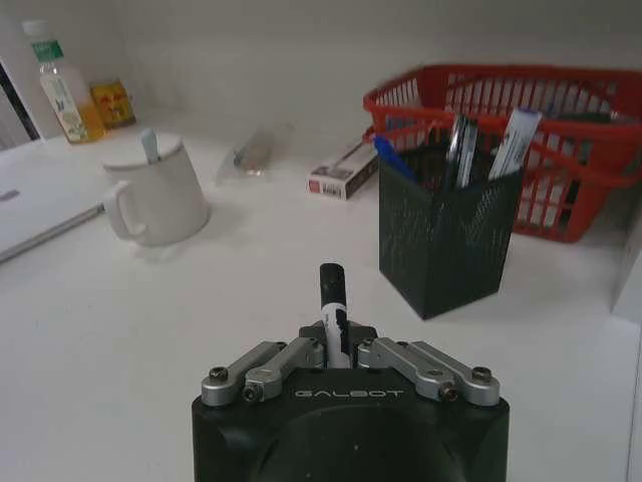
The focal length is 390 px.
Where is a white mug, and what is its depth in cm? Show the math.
Pixel: (156, 191)
Endpoints: (105, 210), (195, 172)
Size in pixels = √((195 − 105)² + (210 − 172)²) = 98 px
Real size ≈ 10.0 cm
Depth = focal length × real size ÷ size in pixels = 390 × 10.0 ÷ 98 = 39.8 cm
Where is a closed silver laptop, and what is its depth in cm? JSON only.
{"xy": [29, 202], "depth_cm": 52.3}
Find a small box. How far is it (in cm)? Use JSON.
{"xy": [345, 171], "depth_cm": 47.6}
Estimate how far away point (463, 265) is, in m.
0.282
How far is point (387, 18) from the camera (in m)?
0.497
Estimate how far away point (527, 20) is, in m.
0.413
